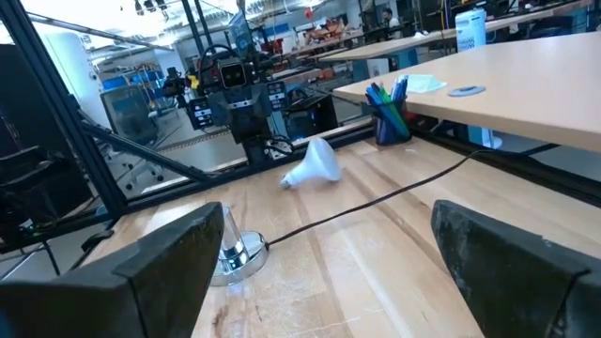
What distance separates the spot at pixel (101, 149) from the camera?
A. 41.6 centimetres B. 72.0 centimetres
B

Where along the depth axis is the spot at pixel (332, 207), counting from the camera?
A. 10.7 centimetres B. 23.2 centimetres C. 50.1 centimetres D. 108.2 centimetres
C

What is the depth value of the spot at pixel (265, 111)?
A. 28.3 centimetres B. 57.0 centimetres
B

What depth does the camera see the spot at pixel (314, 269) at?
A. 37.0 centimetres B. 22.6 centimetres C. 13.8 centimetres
A

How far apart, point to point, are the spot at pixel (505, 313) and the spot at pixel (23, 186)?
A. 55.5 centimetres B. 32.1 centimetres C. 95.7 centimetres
C

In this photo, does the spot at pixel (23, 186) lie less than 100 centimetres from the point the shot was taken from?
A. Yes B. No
A

